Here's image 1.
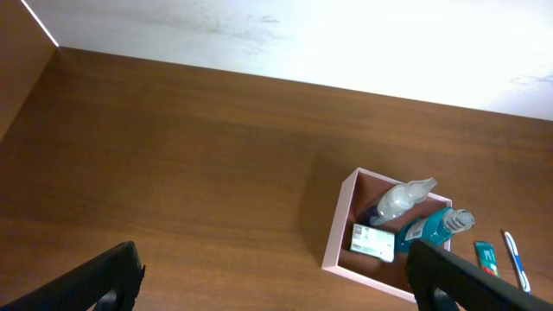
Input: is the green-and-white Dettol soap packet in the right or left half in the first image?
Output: Right.
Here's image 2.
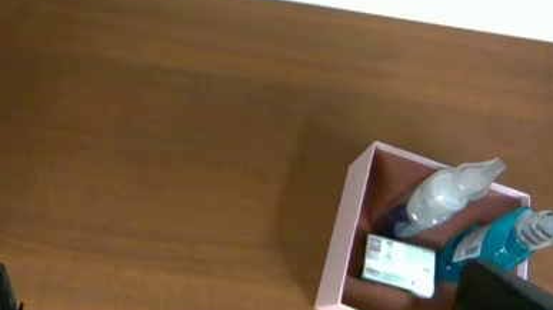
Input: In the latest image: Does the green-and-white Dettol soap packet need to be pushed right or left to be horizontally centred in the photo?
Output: Left.
